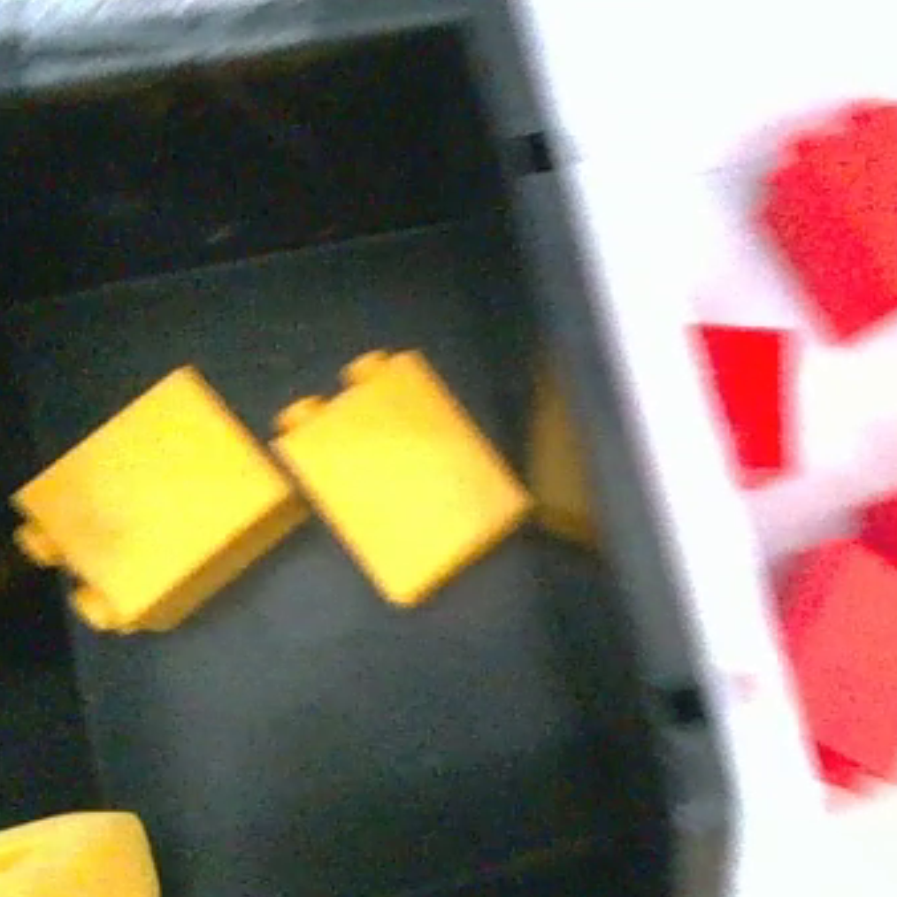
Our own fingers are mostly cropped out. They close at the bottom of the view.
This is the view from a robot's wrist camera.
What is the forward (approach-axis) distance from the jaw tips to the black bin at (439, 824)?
9.7 cm along the approach axis.
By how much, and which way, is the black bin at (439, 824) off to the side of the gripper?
3.2 cm to the left, roughly.
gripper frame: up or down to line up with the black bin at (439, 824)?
Move down.
